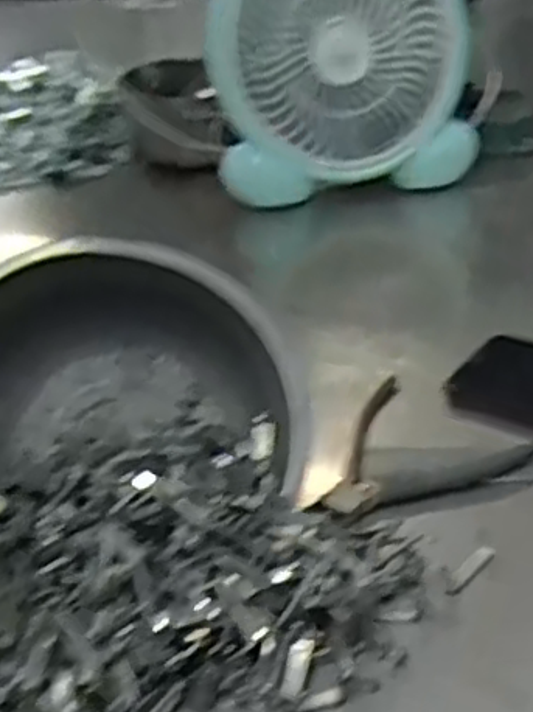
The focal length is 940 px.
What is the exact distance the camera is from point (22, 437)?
513mm

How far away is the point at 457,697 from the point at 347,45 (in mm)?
579

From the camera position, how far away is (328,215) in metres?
0.890

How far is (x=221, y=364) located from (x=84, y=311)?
7.3 centimetres

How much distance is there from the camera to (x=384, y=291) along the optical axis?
74.3cm

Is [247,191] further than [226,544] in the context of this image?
Yes

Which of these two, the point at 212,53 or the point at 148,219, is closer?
the point at 212,53

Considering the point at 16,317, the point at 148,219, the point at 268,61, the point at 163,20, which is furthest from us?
the point at 163,20

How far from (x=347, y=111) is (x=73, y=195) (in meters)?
0.298

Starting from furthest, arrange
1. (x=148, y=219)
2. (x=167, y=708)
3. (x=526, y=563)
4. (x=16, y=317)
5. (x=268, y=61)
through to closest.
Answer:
(x=148, y=219)
(x=268, y=61)
(x=16, y=317)
(x=526, y=563)
(x=167, y=708)

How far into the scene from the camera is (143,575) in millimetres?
429

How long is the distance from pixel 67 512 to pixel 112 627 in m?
0.070

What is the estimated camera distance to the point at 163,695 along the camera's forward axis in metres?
0.405

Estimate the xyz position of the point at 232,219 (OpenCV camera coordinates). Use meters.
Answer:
(-0.030, -0.128, 0.959)

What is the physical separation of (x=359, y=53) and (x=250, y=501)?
1.605ft

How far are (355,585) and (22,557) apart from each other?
154 millimetres

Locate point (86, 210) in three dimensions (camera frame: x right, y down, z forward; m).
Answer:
(-0.167, -0.133, 0.966)

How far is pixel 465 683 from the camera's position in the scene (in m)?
0.401

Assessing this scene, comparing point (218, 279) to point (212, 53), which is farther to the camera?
point (212, 53)

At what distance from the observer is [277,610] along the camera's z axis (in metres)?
0.428

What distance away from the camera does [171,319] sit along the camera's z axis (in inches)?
20.01

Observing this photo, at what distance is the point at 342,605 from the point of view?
42.6 centimetres

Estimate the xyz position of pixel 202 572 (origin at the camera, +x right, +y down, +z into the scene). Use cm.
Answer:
(-2.9, 9.9, 42.9)
